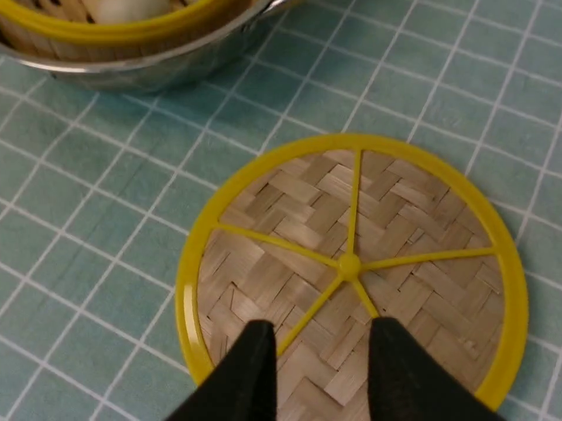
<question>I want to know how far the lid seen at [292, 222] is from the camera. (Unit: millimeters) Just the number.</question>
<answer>304</answer>
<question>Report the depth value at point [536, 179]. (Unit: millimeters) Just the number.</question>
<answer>326</answer>
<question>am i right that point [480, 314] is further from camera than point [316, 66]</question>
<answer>no</answer>
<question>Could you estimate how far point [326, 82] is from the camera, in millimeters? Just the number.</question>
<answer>357</answer>
